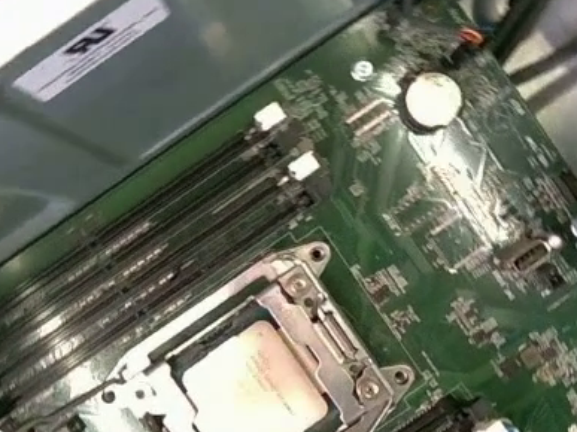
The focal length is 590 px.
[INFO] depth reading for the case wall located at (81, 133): 147 mm
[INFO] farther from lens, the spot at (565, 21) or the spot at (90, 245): the spot at (565, 21)
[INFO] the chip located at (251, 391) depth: 211 mm
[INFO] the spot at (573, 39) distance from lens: 247 mm
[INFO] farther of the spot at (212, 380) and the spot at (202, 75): the spot at (212, 380)
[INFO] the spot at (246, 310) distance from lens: 215 mm
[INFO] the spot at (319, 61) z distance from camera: 224 mm
